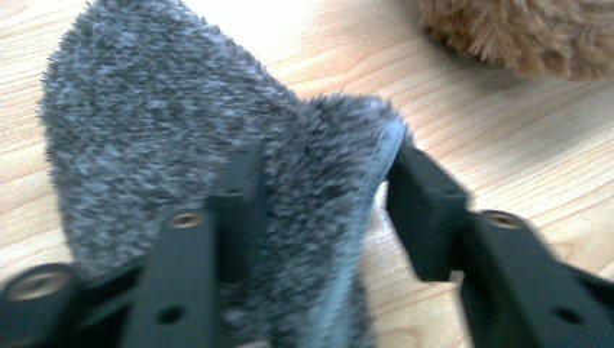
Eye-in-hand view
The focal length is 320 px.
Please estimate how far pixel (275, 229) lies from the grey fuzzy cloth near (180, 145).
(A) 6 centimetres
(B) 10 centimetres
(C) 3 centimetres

A

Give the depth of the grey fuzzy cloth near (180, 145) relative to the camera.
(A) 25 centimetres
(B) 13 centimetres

B

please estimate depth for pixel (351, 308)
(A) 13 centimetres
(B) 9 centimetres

B

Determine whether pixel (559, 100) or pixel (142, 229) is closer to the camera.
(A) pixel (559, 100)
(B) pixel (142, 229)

B

